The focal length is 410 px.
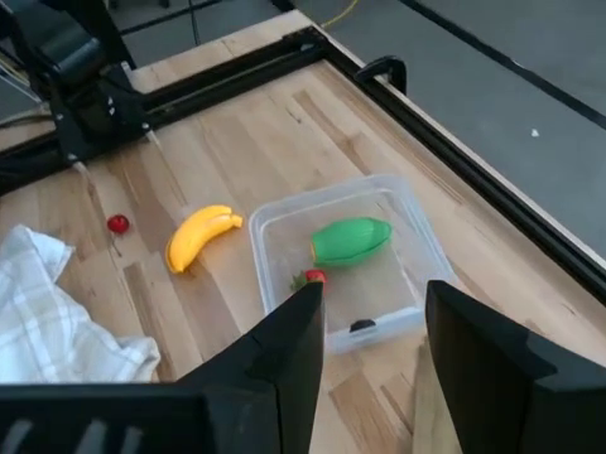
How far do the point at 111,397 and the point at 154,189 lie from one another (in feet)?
1.84

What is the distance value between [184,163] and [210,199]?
0.278 feet

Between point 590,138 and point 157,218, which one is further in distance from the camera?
point 590,138

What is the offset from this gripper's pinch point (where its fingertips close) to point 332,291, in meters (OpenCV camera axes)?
(0.012, 0.051, 0.327)

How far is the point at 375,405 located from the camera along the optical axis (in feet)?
1.19

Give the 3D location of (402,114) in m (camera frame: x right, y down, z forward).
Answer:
(0.142, -0.161, 0.573)

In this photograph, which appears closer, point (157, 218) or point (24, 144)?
point (157, 218)

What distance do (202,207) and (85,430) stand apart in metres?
0.51

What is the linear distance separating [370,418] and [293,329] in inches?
12.80

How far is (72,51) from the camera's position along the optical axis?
20.35 inches

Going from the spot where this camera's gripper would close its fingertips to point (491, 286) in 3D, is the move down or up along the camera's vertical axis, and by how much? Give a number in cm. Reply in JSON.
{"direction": "down", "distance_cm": 4.4}

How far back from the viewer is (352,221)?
0.43 m

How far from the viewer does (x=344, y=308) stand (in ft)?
1.38

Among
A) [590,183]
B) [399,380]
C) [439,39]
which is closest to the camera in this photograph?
[399,380]

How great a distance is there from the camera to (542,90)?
183.8 centimetres

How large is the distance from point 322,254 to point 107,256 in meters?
0.27

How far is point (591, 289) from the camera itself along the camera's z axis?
38.5cm

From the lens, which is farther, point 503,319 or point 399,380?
point 399,380

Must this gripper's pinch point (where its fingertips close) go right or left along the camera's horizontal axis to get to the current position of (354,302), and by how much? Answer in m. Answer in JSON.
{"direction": "right", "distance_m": 0.033}

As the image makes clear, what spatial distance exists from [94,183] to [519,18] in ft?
8.21

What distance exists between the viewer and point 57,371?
0.38 metres

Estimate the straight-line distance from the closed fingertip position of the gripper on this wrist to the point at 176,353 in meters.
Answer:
0.36

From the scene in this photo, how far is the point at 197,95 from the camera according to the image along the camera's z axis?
668 mm

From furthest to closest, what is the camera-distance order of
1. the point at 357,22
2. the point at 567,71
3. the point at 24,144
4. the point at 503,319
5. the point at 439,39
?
the point at 357,22 → the point at 439,39 → the point at 567,71 → the point at 24,144 → the point at 503,319

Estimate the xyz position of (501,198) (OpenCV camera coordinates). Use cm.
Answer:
(23.2, -3.3, 45.8)

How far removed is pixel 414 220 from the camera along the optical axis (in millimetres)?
449

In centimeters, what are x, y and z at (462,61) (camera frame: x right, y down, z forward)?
(83.1, -86.4, 205.2)
